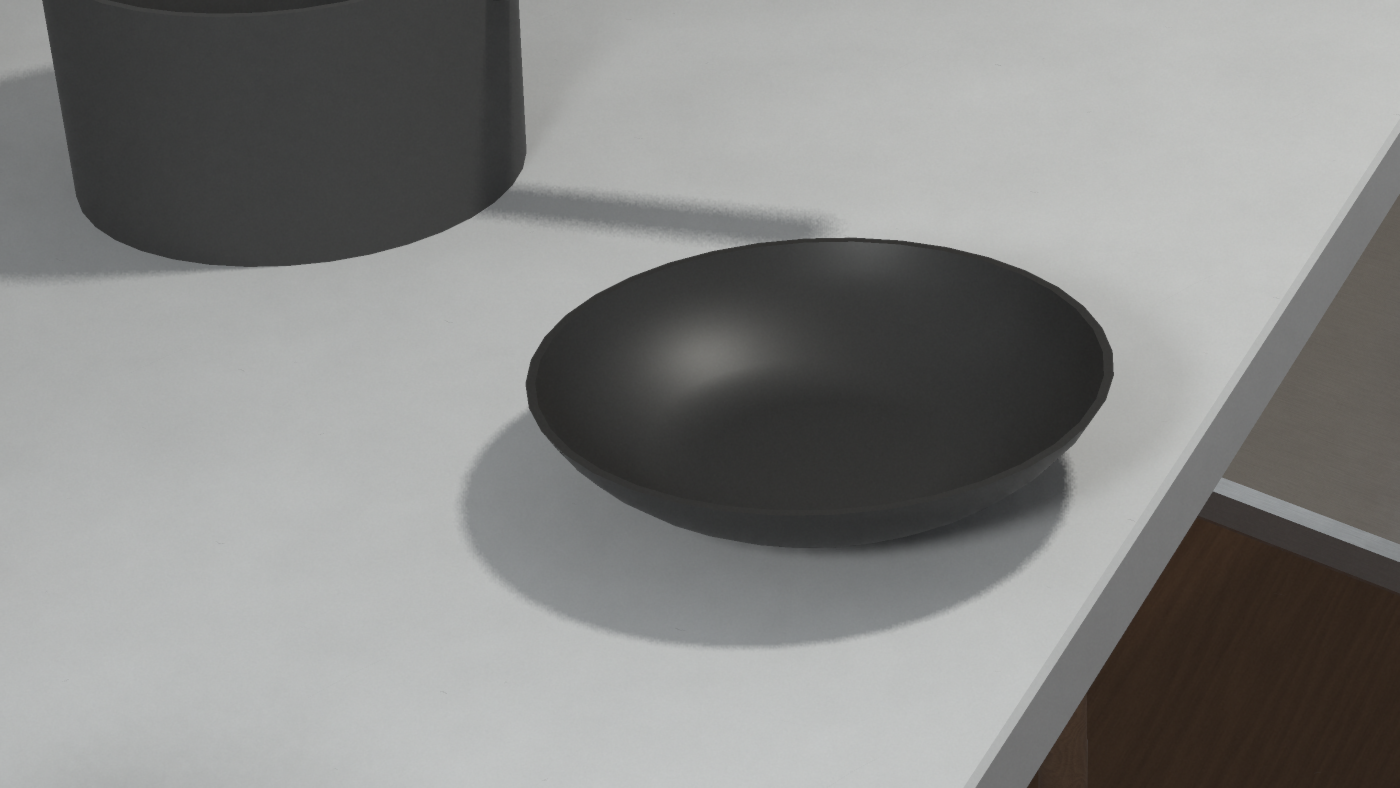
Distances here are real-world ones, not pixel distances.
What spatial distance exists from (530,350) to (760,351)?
8.3 centimetres

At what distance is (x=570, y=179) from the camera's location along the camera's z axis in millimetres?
1401

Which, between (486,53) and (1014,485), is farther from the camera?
(486,53)

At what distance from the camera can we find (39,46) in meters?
1.54

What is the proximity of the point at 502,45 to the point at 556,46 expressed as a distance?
139mm

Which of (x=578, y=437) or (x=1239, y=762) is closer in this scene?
(x=578, y=437)

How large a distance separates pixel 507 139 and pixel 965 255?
8.37 inches

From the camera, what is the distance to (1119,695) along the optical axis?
2684mm

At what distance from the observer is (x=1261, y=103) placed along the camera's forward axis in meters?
1.43

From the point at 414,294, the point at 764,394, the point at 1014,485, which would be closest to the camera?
the point at 1014,485

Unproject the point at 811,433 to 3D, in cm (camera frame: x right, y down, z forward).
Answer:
(3.5, 1.2, 121.8)

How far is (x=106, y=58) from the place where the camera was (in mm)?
1333

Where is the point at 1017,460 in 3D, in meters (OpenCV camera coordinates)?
(0.097, 0.020, 1.182)

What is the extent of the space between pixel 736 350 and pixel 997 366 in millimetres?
86

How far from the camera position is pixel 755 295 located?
1.26 metres

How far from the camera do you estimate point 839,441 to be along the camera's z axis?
3.977 ft

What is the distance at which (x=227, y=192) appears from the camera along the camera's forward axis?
1.34 meters

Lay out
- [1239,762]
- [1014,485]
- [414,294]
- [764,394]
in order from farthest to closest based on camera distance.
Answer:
[1239,762] → [414,294] → [764,394] → [1014,485]

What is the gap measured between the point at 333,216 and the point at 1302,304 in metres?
0.33

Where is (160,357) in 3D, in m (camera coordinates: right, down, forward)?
(-0.180, -0.012, 1.296)

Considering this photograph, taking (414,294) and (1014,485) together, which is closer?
(1014,485)

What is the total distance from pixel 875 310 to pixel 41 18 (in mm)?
460

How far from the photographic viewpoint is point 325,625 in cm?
114.0
